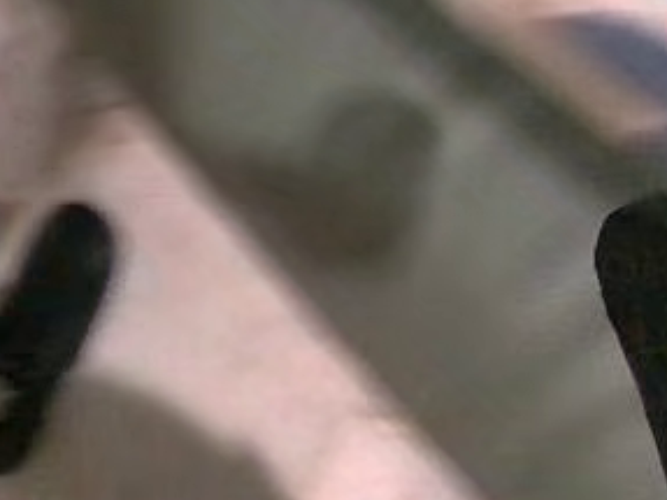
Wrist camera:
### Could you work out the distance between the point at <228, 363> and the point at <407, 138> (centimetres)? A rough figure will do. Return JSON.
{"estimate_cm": 45}

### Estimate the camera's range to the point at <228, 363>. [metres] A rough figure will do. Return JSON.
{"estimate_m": 0.61}

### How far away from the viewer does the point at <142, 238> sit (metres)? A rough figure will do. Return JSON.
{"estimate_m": 0.62}

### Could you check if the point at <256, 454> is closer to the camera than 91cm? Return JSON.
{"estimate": true}

